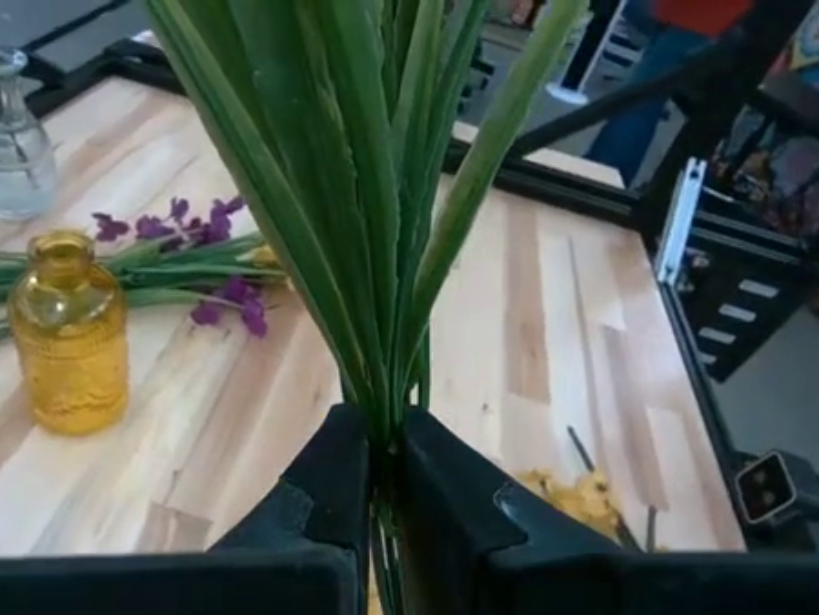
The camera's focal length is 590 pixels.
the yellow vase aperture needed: 0.058 m
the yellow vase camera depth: 0.319 m
